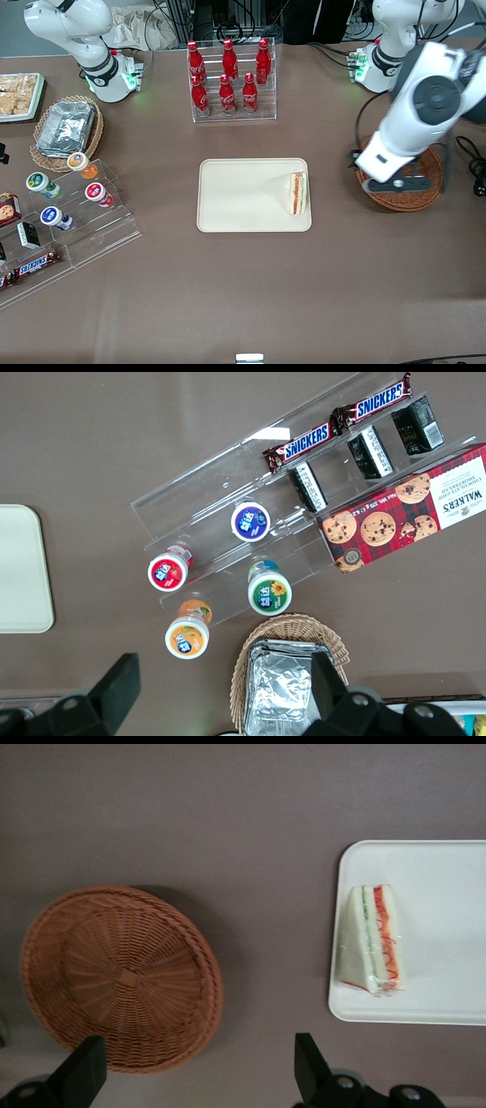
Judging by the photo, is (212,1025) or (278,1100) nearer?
(212,1025)

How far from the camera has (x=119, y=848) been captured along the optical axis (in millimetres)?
450

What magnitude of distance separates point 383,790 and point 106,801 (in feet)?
1.18

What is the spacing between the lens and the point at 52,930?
1.485 feet

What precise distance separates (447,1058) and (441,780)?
0.41 meters

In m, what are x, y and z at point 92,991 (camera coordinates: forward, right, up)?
(0.504, -0.237, -0.102)

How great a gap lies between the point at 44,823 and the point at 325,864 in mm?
390

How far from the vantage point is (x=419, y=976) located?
0.47 m

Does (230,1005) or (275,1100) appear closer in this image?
(230,1005)

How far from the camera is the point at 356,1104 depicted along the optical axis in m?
0.09

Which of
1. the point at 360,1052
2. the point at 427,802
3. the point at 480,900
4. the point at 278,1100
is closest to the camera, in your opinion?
the point at 427,802

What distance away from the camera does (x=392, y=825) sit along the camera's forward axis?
41.6cm

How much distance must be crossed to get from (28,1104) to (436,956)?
49.9cm

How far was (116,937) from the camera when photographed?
469 mm

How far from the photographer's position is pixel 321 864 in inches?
17.22

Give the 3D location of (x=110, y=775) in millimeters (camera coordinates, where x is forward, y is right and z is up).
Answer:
(424, -172, 197)

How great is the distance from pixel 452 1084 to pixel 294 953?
34.5 centimetres

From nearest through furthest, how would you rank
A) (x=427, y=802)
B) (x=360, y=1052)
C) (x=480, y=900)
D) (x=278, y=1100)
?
(x=427, y=802)
(x=480, y=900)
(x=360, y=1052)
(x=278, y=1100)

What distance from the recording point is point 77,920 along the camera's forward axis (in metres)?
0.47

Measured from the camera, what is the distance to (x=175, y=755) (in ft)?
1.35

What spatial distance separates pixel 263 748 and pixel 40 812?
31.3 cm

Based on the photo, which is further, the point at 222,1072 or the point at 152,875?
the point at 222,1072

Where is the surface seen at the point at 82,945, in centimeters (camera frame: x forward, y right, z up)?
(48.1, -23.9, -2.9)
